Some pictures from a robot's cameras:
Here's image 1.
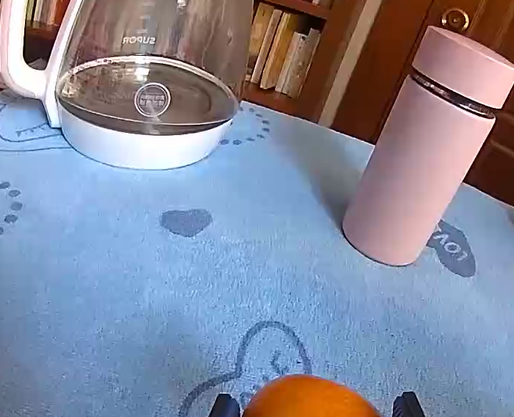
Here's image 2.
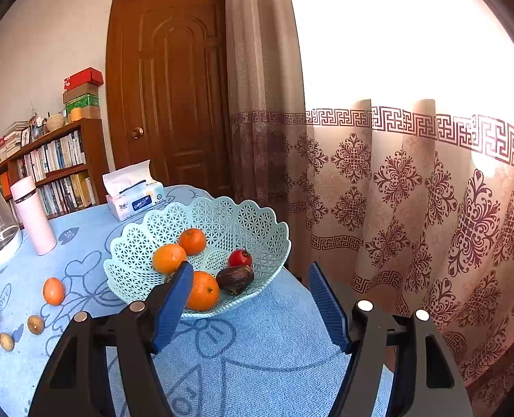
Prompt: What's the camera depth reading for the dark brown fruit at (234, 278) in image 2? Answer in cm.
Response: 19.7cm.

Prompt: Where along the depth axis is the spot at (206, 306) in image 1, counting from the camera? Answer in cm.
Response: 22.9cm.

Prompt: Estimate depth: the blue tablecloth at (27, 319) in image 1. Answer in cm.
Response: 18.8cm.

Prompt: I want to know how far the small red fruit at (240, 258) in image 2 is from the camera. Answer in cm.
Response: 23.7cm.

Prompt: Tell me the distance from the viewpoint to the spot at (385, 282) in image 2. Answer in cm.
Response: 48.2cm.

